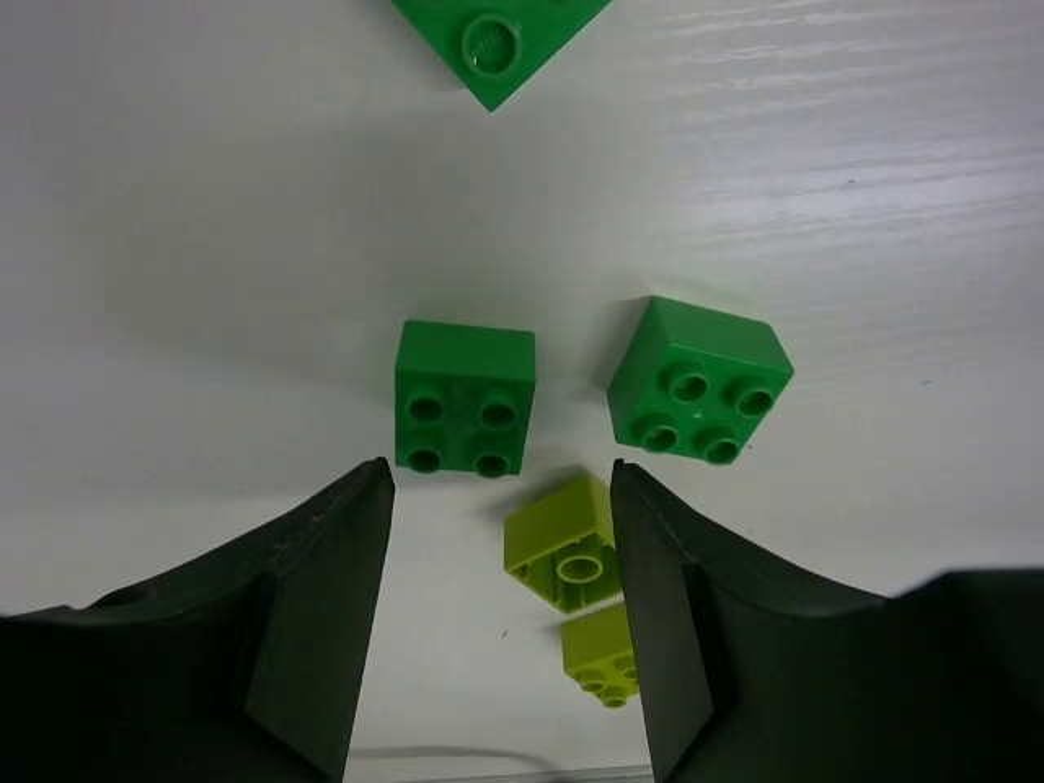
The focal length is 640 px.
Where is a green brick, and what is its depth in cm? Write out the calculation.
Position in the image: (468, 397)
Opposite edges: (458, 470), (468, 327)
Span in the image = sqrt((468 - 458)^2 + (470 - 327)^2) = 143 px
True span: about 3.5 cm
Distance = focal length * true span / span in the image = 640 * 3.5 / 143 = 15.7 cm
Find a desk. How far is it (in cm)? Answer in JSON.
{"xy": [198, 245], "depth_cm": 13.9}
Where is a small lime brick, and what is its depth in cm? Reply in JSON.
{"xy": [599, 658], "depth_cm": 22.5}
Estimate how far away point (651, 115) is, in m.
0.12
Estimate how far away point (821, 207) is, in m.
0.14
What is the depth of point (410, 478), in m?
0.19
